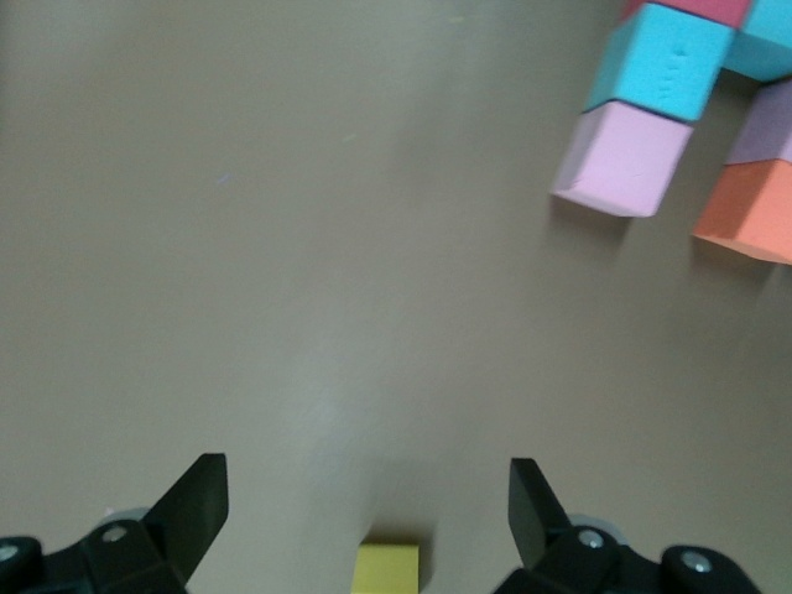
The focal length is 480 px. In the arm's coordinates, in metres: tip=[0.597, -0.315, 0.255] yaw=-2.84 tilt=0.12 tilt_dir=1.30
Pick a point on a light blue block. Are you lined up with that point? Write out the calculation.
Light blue block: at (663, 56)
Where the gripper would land: (407, 318)
Offset right in the image ≈ 0.175 m
Offset up in the image ≈ 0.190 m
Image right, in the arm's axes = (cos(yaw), sin(yaw)) = (cos(-2.84), sin(-2.84)) = (-0.955, -0.297)
Image up, in the arm's axes = (-sin(yaw), cos(yaw)) = (0.297, -0.955)
Move = offset right × image right + offset up × image up = 0.175 × (-0.955, -0.297) + 0.190 × (0.297, -0.955) = (-0.111, -0.233) m
Target = tip + move = (0.597, -0.315) + (-0.111, -0.233) = (0.486, -0.548) m
Distance to move = √((-0.111)² + (-0.233)²) = 0.258 m
Lined up (within 0.02 m)? 0.258 ≥ 0.02, so no
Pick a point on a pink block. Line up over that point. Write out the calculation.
Pink block: at (625, 149)
Where the gripper would land: (407, 318)
Offset right in the image ≈ 0.154 m
Offset up in the image ≈ 0.132 m
Image right, in the arm's axes = (cos(yaw), sin(yaw)) = (cos(-2.84), sin(-2.84)) = (-0.955, -0.297)
Image up, in the arm's axes = (-sin(yaw), cos(yaw)) = (0.297, -0.955)
Move = offset right × image right + offset up × image up = 0.154 × (-0.955, -0.297) + 0.132 × (0.297, -0.955) = (-0.108, -0.172) m
Target = tip + move = (0.597, -0.315) + (-0.108, -0.172) = (0.489, -0.487) m
Distance to move = √((-0.108)² + (-0.172)²) = 0.203 m
Already lined up (within 0.02 m)? 0.203 ≥ 0.02, so no
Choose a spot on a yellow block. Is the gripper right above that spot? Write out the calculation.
Yellow block: at (386, 568)
Where the gripper would land: (407, 318)
Offset right in the image ≈ -0.022 m
Offset up in the image ≈ -0.234 m
Image right, in the arm's axes = (cos(yaw), sin(yaw)) = (cos(-2.84), sin(-2.84)) = (-0.955, -0.297)
Image up, in the arm's axes = (-sin(yaw), cos(yaw)) = (0.297, -0.955)
Move = offset right × image right + offset up × image up = -0.022 × (-0.955, -0.297) + (-0.234) × (0.297, -0.955) = (-0.048, 0.230) m
Target = tip + move = (0.597, -0.315) + (-0.048, 0.230) = (0.549, -0.085) m
Distance to move = √((-0.048)² + 0.230²) = 0.235 m
Lined up (within 0.02 m)? 0.235 ≥ 0.02, so no
